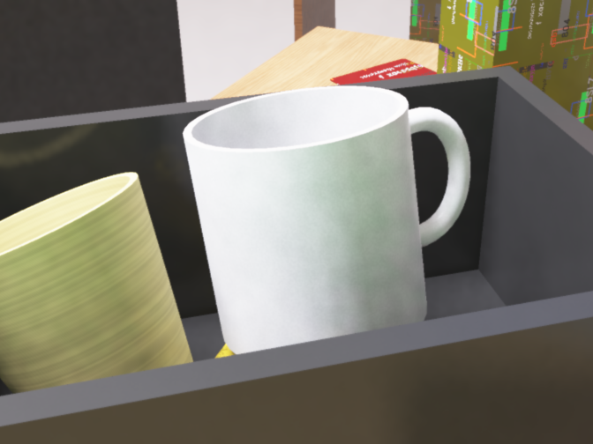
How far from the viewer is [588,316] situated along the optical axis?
260 mm

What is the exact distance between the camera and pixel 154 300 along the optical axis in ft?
1.078

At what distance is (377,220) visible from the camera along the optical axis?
0.321m

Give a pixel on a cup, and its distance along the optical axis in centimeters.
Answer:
(65, 290), 30.2 centimeters

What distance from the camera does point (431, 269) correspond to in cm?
48.0

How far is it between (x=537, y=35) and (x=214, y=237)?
30.8 centimetres

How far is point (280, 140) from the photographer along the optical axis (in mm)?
390

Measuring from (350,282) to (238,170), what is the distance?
0.197ft

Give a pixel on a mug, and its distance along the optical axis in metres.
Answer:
(318, 211), 0.311 metres

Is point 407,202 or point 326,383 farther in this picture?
point 407,202

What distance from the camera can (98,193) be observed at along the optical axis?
14.54 inches

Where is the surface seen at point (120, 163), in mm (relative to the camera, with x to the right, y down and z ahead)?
(-82, -27, 403)

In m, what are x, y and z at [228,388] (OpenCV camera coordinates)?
(-0.019, 0.047, 0.240)

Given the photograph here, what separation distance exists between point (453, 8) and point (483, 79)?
0.159 m

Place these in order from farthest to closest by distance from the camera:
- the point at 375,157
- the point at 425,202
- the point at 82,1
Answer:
the point at 82,1 → the point at 425,202 → the point at 375,157

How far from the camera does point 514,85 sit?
41.7 centimetres

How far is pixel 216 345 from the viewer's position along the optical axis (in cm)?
43.6

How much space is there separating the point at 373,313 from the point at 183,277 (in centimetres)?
14.2
